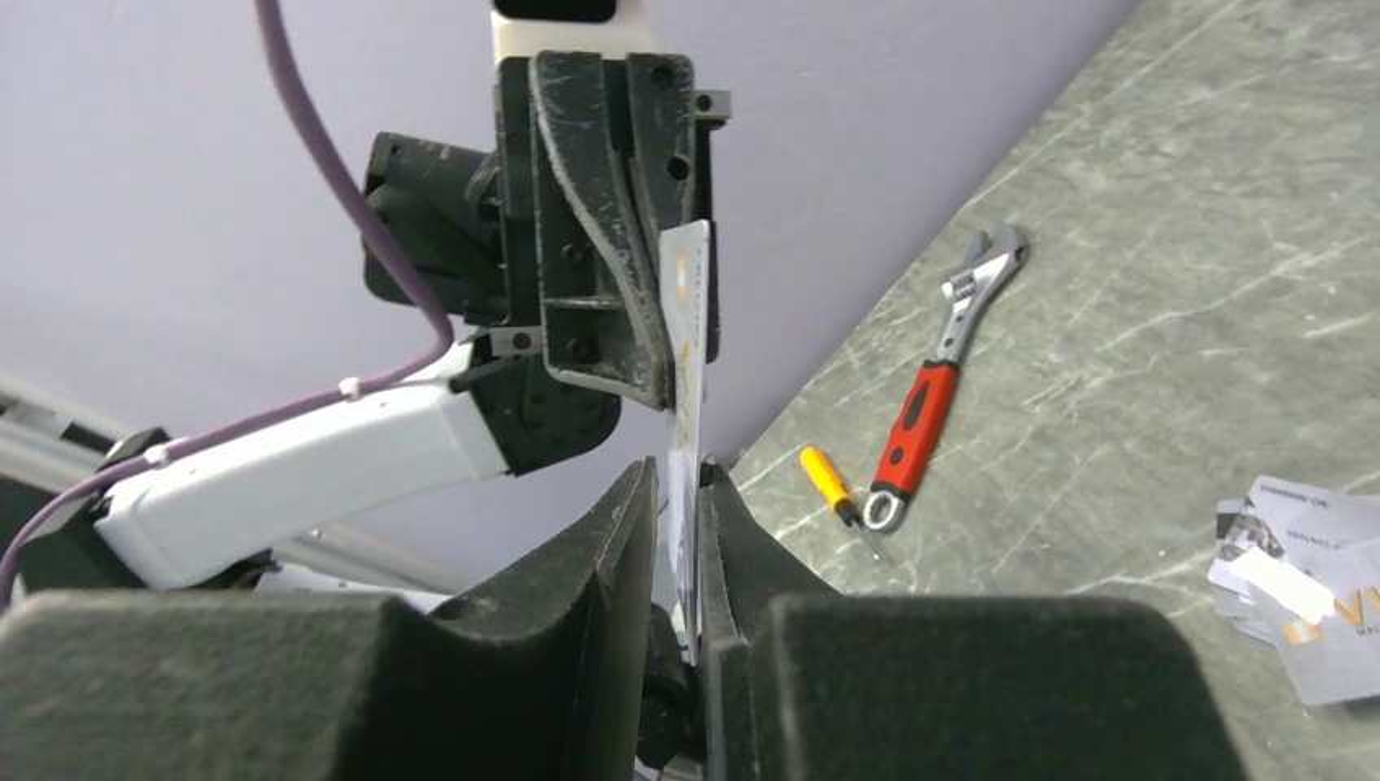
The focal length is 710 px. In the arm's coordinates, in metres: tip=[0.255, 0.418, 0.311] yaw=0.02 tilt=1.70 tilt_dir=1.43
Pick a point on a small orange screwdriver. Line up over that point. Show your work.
Small orange screwdriver: at (817, 464)
Going straight down, the gripper lands: below the picture
Error right in the picture ≈ -0.169 m
Error up in the picture ≈ 0.311 m
Picture right, in the arm's axes = (cos(yaw), sin(yaw)) = (cos(0.02), sin(0.02)) = (1.000, 0.020)
Picture up, in the arm's axes = (-sin(yaw), cos(yaw)) = (-0.020, 1.000)
Move = error right × picture right + error up × picture up = -0.169 × (1.000, 0.020) + 0.311 × (-0.020, 1.000) = (-0.175, 0.308) m
Goal = tip + move = (0.255, 0.418) + (-0.175, 0.308) = (0.080, 0.726) m
Length of the move = √((-0.175)² + 0.308²) = 0.354 m
Lined up to begin with (within 0.02 m)? 0.354 ≥ 0.02, so no
